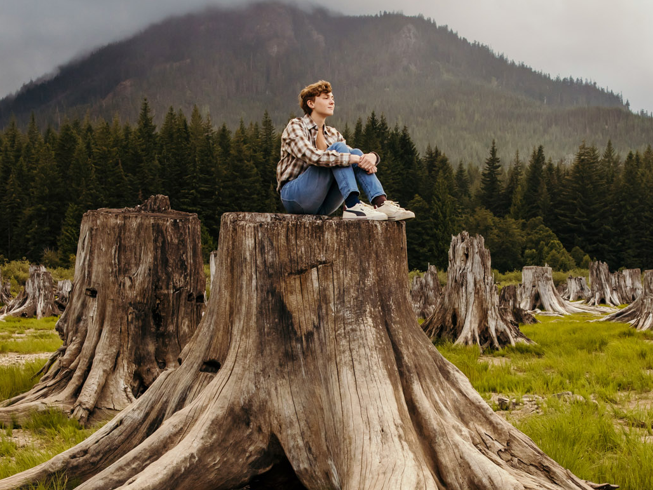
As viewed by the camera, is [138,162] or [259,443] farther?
[138,162]

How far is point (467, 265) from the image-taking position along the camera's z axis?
13551 millimetres

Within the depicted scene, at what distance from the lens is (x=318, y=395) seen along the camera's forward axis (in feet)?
13.4

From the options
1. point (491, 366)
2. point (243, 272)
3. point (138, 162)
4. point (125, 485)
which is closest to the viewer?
point (125, 485)

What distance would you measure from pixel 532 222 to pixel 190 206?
110 feet

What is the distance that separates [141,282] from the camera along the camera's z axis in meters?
7.46

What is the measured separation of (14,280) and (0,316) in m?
24.2

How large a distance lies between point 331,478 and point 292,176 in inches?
87.8

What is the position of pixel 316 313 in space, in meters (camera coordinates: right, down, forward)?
(-0.04, 0.40, 4.15)

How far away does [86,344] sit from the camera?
24.7ft

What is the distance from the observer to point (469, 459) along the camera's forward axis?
3.62 metres

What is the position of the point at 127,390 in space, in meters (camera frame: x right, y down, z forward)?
(-1.86, 1.42, 7.20)

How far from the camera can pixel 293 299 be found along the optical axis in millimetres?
4173

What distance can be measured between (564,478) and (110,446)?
2665mm

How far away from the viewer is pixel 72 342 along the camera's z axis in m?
7.66

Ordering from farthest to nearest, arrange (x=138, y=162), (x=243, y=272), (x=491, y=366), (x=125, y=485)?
(x=138, y=162)
(x=491, y=366)
(x=243, y=272)
(x=125, y=485)

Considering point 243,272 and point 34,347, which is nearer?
point 243,272

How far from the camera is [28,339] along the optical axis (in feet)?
52.7

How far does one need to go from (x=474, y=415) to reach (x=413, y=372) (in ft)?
1.43

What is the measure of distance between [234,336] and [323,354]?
1.99ft

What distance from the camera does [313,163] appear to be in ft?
16.7

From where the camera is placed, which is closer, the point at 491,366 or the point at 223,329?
the point at 223,329

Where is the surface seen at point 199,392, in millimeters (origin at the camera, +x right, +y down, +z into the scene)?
(-723, 879, 4356)
